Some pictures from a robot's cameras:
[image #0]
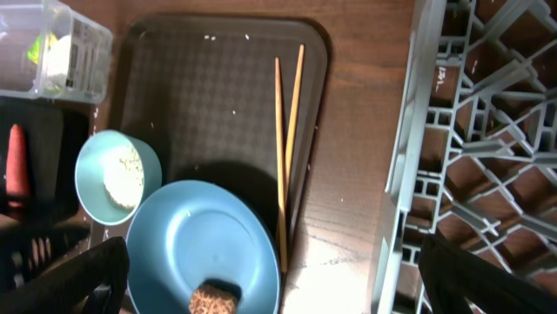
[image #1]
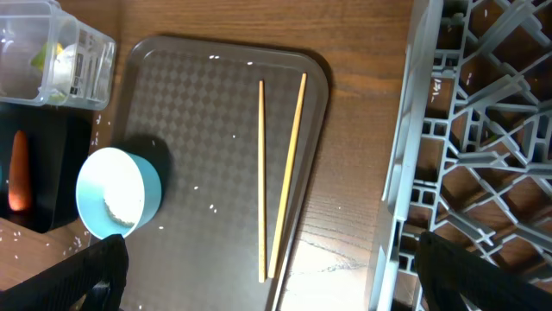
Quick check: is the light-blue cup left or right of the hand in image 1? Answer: Left.
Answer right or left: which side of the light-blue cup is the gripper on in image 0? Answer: Right.
